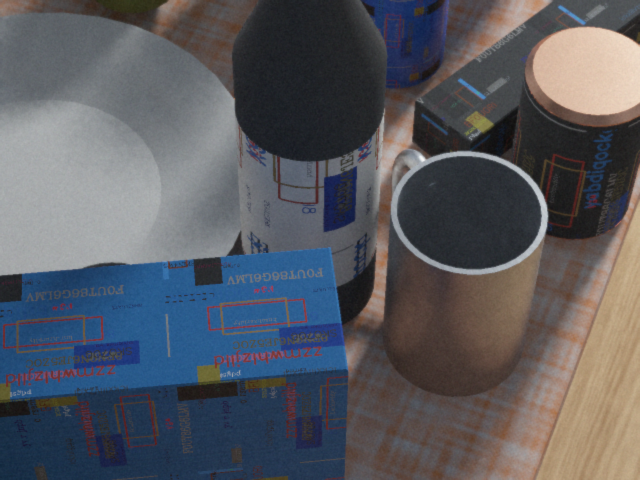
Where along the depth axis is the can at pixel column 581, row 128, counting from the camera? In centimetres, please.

Roughly 86.8 centimeters.

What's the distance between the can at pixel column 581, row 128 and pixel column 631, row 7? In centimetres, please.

Roughly 17.9 centimeters.

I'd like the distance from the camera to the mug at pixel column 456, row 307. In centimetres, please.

Roughly 81.7 centimeters.

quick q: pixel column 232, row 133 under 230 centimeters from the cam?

Yes.

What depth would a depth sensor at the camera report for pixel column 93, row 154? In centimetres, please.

Roughly 98.4 centimeters.

